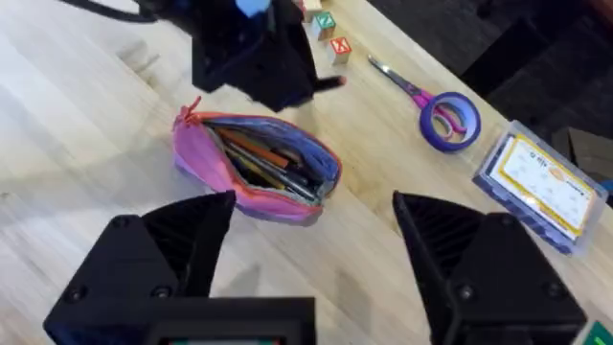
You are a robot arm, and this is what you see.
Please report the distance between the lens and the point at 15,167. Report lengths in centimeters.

The camera is 44.0 centimeters from the point at 15,167.

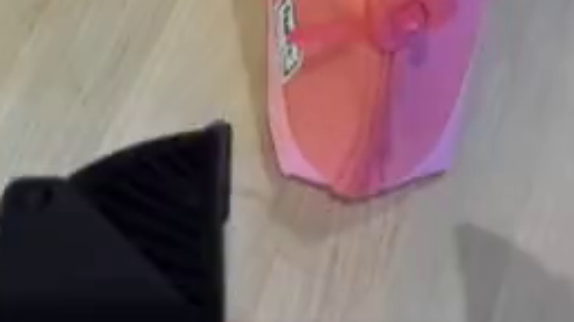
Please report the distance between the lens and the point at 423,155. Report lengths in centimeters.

The camera is 34.2 centimeters from the point at 423,155.

